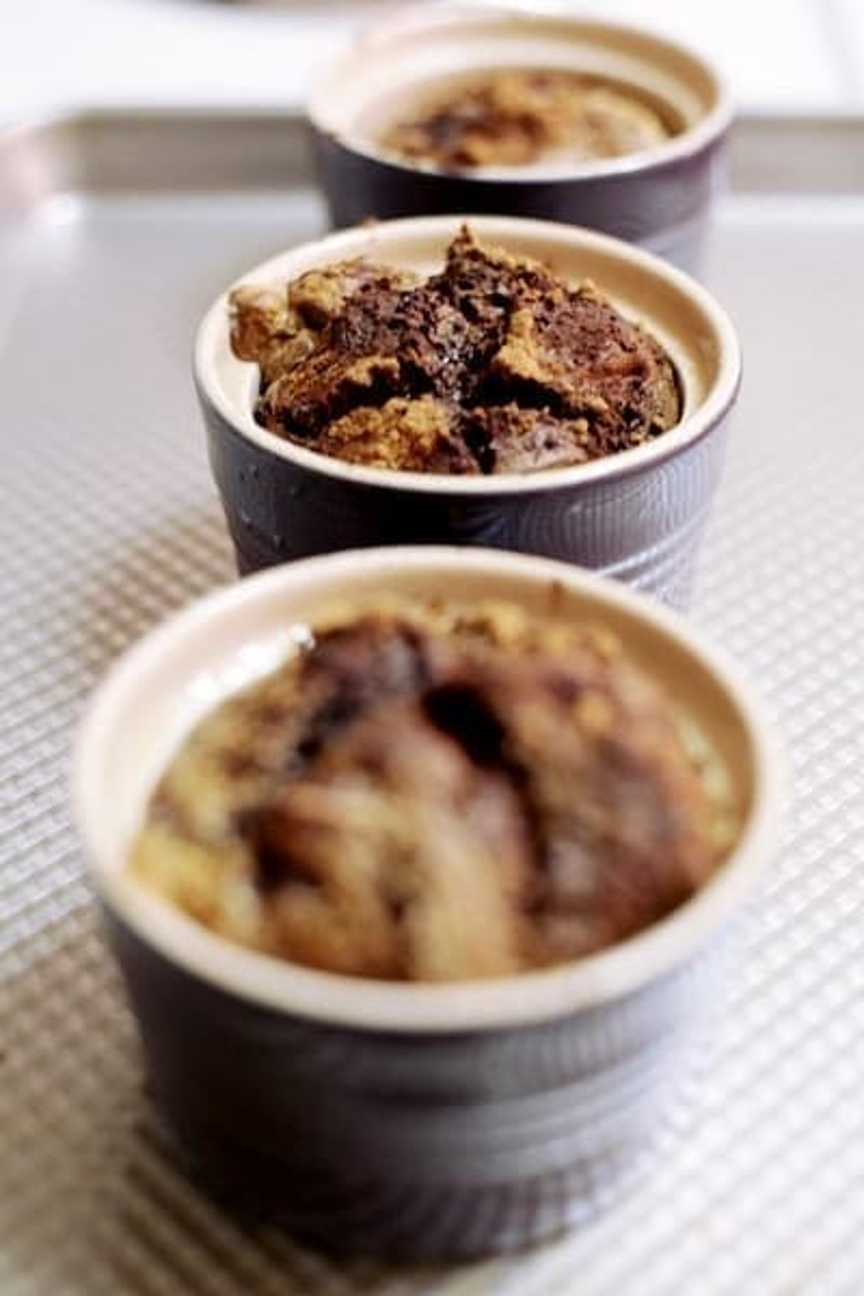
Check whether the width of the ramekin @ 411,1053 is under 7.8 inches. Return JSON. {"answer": true}
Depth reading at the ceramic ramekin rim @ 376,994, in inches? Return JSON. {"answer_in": 12.5}
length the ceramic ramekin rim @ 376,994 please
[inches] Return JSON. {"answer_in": 3.4}
